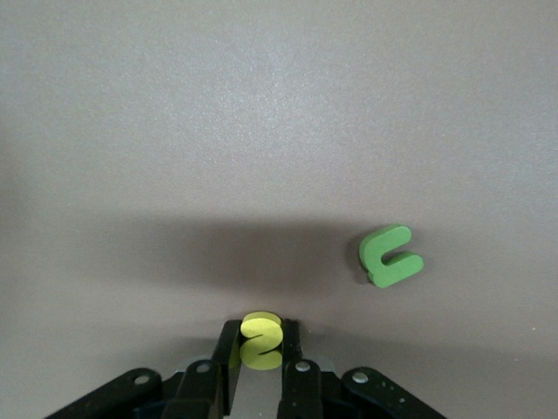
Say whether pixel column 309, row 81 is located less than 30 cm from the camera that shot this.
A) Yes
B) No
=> A
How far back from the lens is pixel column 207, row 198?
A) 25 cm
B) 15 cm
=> B
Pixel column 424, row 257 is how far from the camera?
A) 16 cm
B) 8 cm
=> A
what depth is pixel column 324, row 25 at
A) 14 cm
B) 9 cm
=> A
